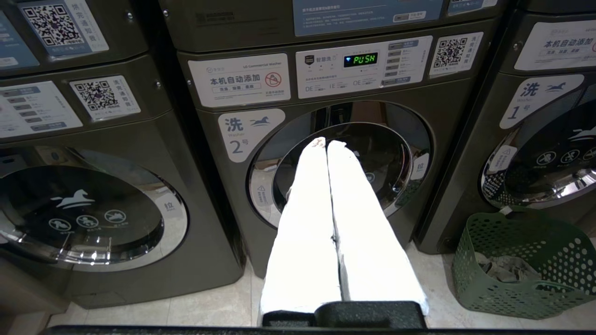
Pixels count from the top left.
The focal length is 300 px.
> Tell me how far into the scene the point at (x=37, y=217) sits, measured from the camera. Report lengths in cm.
84
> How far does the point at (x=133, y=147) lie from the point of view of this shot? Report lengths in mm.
709
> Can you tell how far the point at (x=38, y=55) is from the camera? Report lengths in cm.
53
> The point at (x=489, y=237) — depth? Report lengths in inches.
47
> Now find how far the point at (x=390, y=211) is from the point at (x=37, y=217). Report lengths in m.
1.05
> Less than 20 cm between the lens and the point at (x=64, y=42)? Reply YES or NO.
NO.
